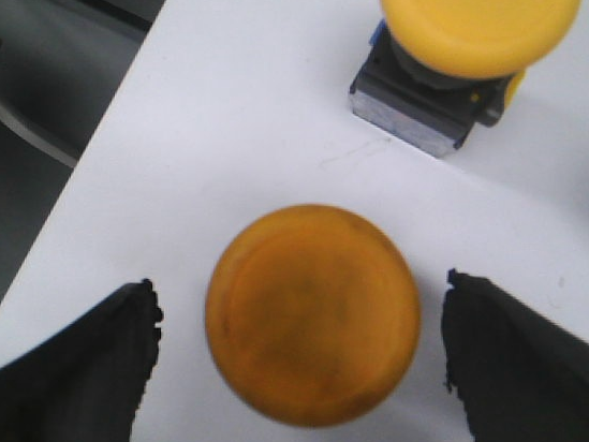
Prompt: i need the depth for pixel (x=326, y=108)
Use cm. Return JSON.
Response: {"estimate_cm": 17.3}

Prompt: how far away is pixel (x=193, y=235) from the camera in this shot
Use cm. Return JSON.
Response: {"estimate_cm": 17.1}

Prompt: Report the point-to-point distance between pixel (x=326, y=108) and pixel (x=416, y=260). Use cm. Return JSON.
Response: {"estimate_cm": 5.7}

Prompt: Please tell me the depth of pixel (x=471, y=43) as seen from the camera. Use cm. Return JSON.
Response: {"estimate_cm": 9.5}

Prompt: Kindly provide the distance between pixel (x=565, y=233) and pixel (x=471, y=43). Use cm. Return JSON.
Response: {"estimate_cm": 9.3}

